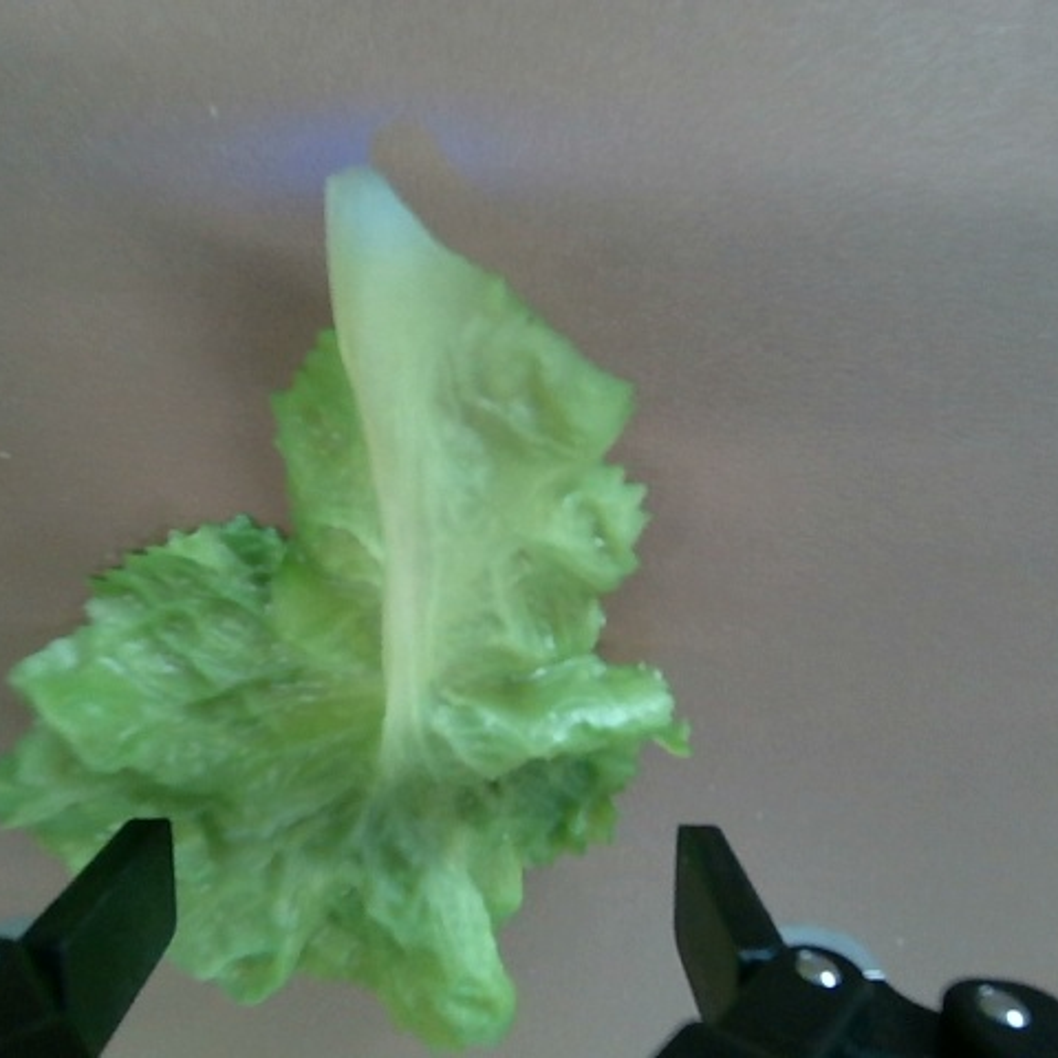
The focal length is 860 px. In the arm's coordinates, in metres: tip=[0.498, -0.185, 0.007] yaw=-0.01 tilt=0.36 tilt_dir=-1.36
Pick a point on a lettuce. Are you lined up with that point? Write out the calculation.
Lettuce: at (373, 717)
Where the gripper would land: (432, 842)
Gap right in the image ≈ -0.008 m
Gap up in the image ≈ 0.037 m
Image right, in the arm's axes = (cos(yaw), sin(yaw)) = (cos(-0.01), sin(-0.01)) = (1.000, -0.010)
Image up, in the arm's axes = (-sin(yaw), cos(yaw)) = (0.010, 1.000)
Move = gap right * image right + gap up * image up = -0.008 * (1.000, -0.010) + 0.037 * (0.010, 1.000) = (-0.008, 0.037) m
New position = tip + move = (0.498, -0.185) + (-0.008, 0.037) = (0.490, -0.148) m
Distance to move = sqrt((-0.008)^2 + 0.037^2) = 0.038 m
Lined up (within 0.02 m)? 0.038 >= 0.02, so no
